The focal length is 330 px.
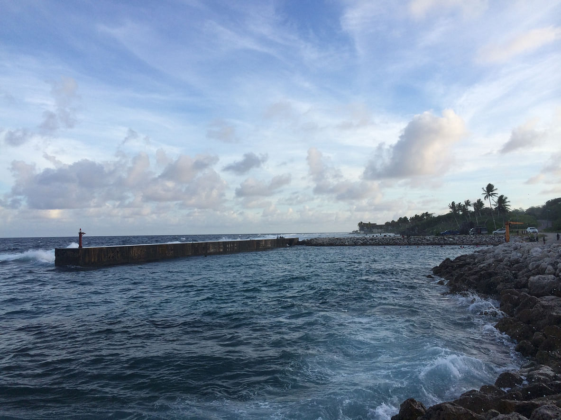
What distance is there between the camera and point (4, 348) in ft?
29.7

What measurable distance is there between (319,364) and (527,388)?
403 cm

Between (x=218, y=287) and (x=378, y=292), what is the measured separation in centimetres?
901

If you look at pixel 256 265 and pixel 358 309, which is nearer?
pixel 358 309

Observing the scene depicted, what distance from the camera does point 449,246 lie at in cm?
6288

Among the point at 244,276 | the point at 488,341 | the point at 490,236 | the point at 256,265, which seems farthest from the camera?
the point at 490,236

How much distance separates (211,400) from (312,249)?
56151 millimetres

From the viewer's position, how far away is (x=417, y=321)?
1141 centimetres

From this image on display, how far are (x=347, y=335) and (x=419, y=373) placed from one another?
2991 millimetres

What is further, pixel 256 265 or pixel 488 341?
pixel 256 265

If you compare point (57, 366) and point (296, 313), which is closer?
point (57, 366)

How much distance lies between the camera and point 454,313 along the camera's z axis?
12688mm

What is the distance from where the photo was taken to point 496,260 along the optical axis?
73.6 ft

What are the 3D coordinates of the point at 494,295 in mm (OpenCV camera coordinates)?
(9942, 3959, 15289)

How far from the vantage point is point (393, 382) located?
6809mm

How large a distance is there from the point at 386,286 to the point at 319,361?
1221 cm

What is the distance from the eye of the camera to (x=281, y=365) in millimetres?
7777

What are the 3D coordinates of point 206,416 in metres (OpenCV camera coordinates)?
(-1.25, 3.51, 5.59)

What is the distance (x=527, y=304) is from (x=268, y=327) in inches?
325

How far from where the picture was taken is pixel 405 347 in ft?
29.2

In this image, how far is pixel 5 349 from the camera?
892cm

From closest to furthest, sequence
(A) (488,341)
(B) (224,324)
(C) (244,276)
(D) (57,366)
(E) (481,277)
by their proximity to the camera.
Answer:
(D) (57,366), (A) (488,341), (B) (224,324), (E) (481,277), (C) (244,276)

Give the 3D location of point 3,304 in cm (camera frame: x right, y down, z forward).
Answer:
(-1254, 427, 1493)
